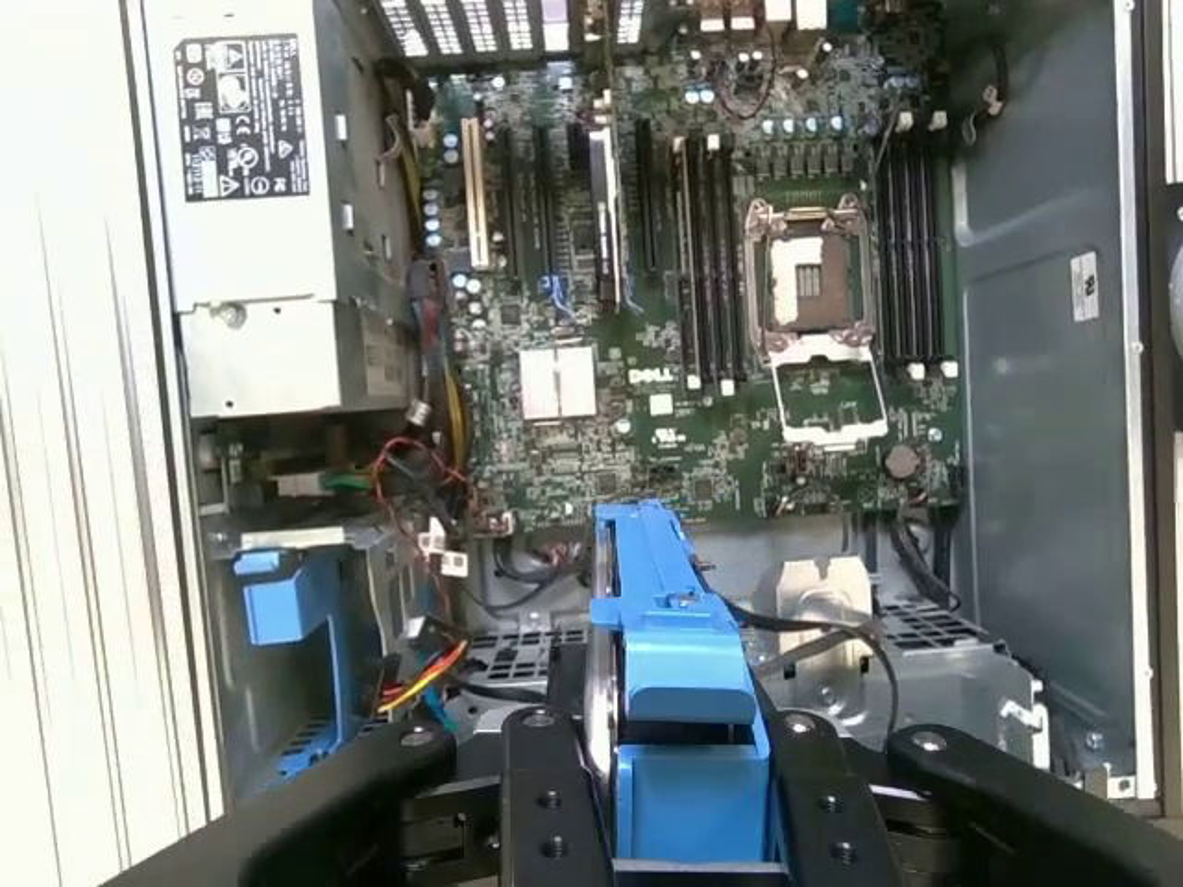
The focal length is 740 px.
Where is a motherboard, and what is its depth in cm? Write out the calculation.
Position in the image: (688, 239)
Endpoints: (673, 35), (702, 521)
Size in the image = √((702 − 673)² + (521 − 35)²) = 487 px
Actual size ≈ 29.4 cm
Distance from the camera = focal length × actual size ÷ size in the image = 740 × 29.4 ÷ 487 = 44.7 cm
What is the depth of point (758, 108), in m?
0.437
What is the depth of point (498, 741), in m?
0.114
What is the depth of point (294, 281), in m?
0.296
